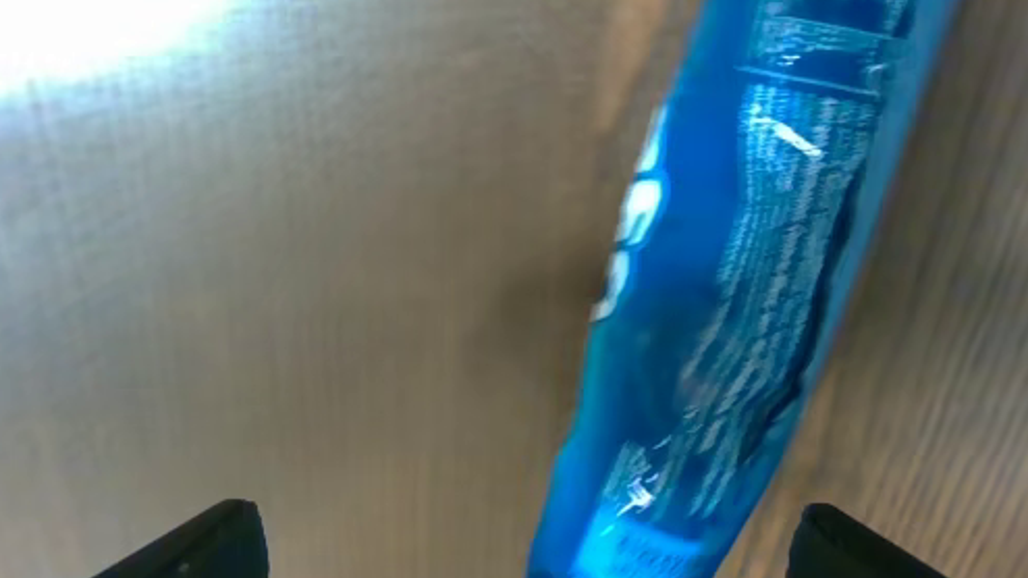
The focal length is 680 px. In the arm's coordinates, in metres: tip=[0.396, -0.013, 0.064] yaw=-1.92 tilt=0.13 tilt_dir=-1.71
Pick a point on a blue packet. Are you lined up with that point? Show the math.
Blue packet: pixel (788, 111)
Where the gripper would land: (479, 309)
Gap right in the image ≈ 0.050 m
Gap up in the image ≈ 0.052 m
Image right, in the arm's axes = (cos(yaw), sin(yaw)) = (cos(-1.92), sin(-1.92)) = (-0.342, -0.940)
Image up, in the arm's axes = (-sin(yaw), cos(yaw)) = (0.940, -0.342)
Move = gap right × image right + gap up × image up = 0.050 × (-0.342, -0.940) + 0.052 × (0.940, -0.342) = (0.032, -0.065) m
New position = tip + move = (0.396, -0.013) + (0.032, -0.065) = (0.428, -0.078) m
Distance to move = √(0.032² + (-0.065)²) = 0.072 m
Lined up (within 0.02 m)? 0.072 ≥ 0.02, so no
